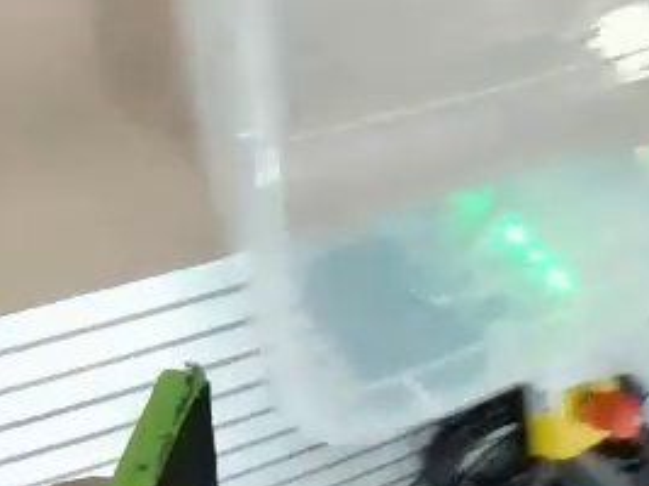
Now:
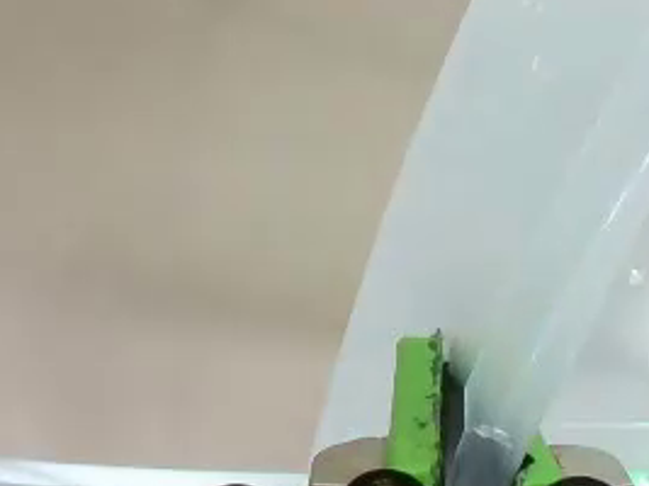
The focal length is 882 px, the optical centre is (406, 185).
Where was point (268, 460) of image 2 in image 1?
out of view
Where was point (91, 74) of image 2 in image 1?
out of view
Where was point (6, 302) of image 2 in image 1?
out of view
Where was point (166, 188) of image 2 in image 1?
out of view
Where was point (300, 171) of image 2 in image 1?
out of view
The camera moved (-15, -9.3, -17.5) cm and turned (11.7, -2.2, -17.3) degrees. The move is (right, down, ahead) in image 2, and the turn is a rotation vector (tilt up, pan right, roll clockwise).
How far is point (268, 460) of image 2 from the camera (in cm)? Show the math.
In image 1: out of view, so can't triangulate
Depth by eye ≈ 41.7 cm
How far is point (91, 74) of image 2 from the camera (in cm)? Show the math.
In image 1: out of view, so can't triangulate
Depth by eye ≈ 29.7 cm
